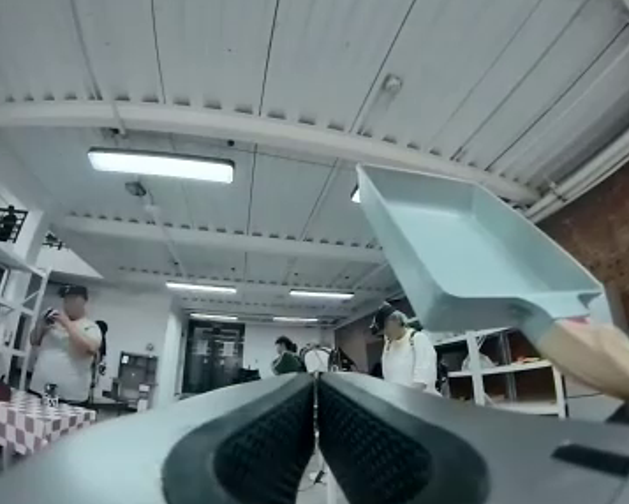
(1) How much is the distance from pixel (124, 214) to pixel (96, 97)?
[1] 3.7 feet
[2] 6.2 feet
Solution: [2]
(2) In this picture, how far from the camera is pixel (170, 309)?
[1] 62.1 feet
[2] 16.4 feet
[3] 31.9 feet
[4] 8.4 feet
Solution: [2]
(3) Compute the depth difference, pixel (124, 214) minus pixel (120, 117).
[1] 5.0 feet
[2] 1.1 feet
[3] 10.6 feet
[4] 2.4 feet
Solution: [1]
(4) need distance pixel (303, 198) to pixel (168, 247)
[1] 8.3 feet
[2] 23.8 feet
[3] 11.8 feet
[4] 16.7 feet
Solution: [1]
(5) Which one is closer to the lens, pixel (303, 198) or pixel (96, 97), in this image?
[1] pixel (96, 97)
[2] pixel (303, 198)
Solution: [1]
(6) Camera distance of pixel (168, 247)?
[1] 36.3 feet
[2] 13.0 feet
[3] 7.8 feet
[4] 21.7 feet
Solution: [2]
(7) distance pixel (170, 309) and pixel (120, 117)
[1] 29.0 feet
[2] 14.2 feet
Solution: [2]
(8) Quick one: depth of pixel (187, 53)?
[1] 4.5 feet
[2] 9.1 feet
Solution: [1]
